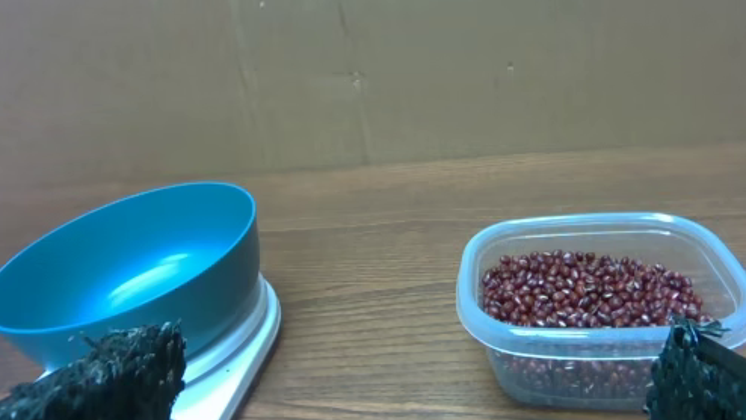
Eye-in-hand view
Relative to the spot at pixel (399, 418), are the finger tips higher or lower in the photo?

higher

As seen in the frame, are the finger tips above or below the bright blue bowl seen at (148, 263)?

below

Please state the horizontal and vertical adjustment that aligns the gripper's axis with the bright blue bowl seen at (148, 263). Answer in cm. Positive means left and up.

(22.7, -16.3)

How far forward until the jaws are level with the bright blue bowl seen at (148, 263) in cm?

25.7

